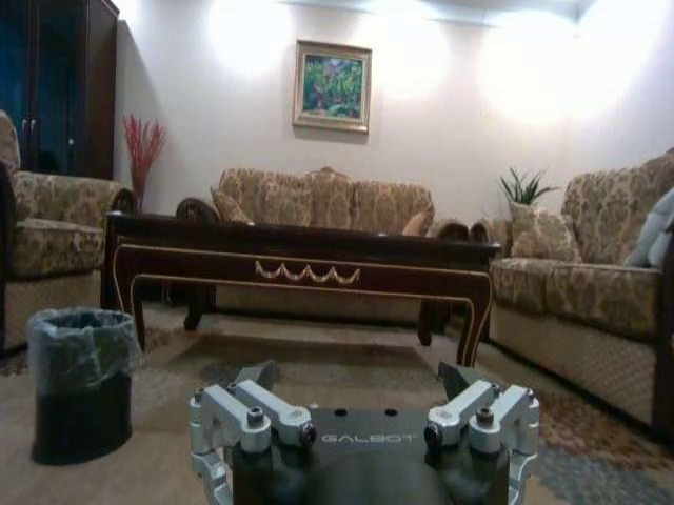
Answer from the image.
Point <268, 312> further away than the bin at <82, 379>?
Yes

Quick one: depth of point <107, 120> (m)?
3.26 m

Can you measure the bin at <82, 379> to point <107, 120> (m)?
3.13 m

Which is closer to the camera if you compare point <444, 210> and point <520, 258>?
Point <520, 258>

